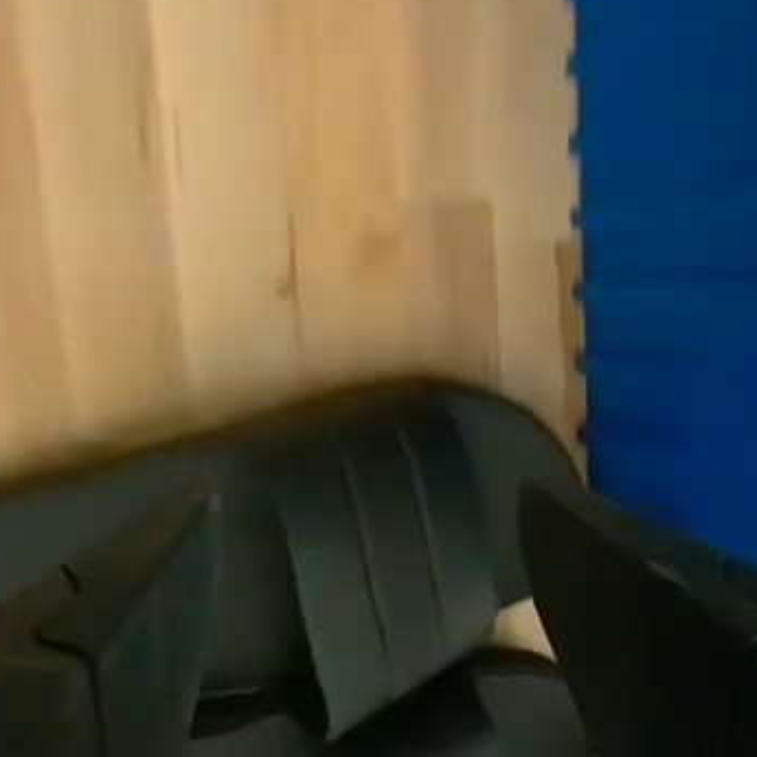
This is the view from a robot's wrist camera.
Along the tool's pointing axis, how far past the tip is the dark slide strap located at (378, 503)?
Estimated 11.1 centimeters.
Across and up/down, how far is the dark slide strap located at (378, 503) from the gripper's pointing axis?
It's 0.9 centimeters to the right and 6.4 centimeters down.
